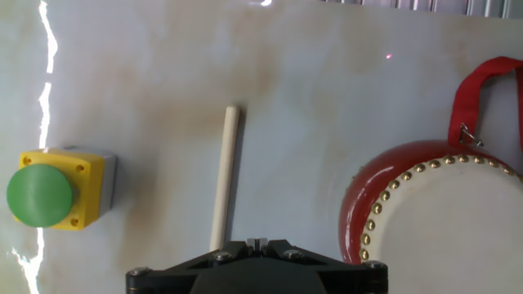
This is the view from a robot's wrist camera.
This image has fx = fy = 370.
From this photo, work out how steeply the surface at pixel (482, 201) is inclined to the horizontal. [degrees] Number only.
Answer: 4
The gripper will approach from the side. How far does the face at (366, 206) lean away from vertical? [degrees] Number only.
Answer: 2
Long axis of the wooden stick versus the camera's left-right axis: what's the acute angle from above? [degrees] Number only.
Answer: 83
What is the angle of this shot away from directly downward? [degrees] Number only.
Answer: 5
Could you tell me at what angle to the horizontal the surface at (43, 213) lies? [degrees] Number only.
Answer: 10
